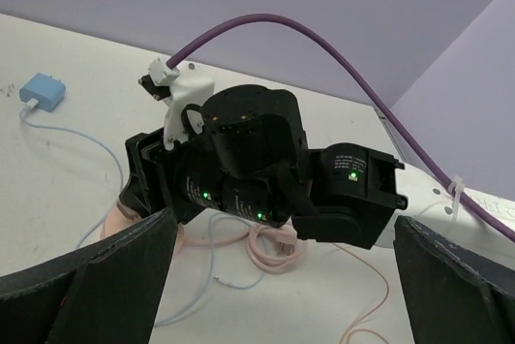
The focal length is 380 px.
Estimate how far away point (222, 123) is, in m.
0.268
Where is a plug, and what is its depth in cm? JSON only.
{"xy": [47, 91], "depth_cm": 54.4}
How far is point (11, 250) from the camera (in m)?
0.424
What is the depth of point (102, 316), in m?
0.095
